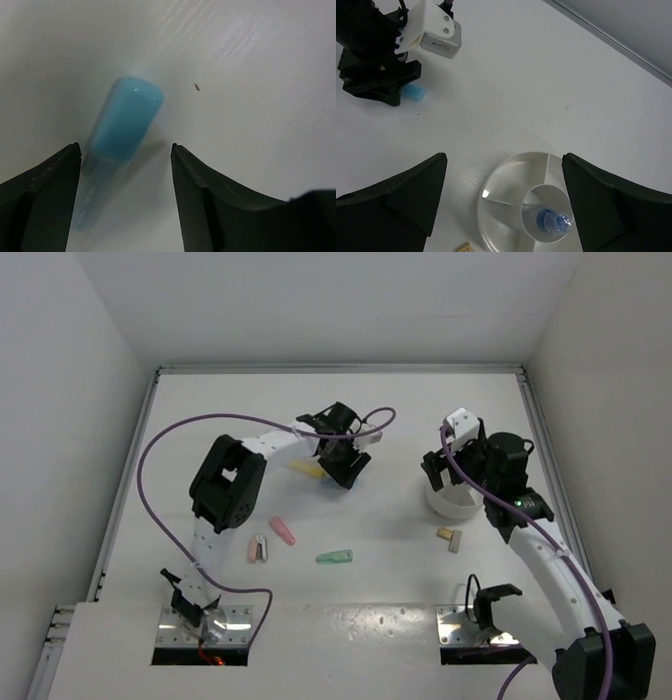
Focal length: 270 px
the pastel blue stick @ (x=123, y=124) from gripper fingertips: 24 millimetres.
